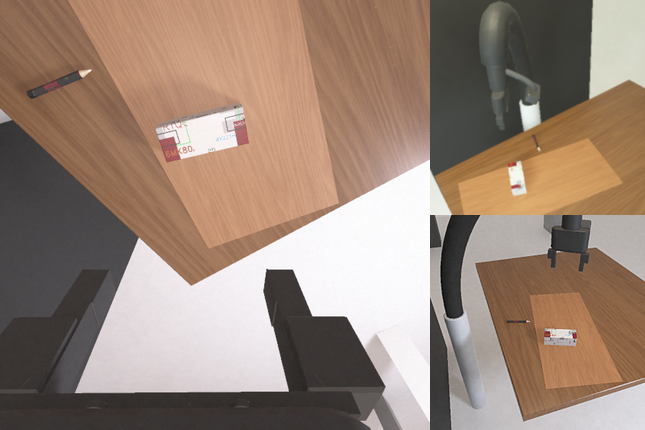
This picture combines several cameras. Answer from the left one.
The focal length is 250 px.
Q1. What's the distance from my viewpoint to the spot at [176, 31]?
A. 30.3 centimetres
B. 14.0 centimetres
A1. A. 30.3 centimetres

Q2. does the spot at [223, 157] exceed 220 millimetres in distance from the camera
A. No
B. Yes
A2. B. Yes

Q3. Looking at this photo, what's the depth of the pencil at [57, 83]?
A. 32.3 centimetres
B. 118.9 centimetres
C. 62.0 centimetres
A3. A. 32.3 centimetres

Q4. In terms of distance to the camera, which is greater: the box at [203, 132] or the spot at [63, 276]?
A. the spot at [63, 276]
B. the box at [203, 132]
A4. A. the spot at [63, 276]

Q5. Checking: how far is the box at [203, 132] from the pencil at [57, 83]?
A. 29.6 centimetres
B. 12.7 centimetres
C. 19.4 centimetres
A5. C. 19.4 centimetres

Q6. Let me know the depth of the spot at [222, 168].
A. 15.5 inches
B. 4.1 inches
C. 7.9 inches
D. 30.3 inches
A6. A. 15.5 inches

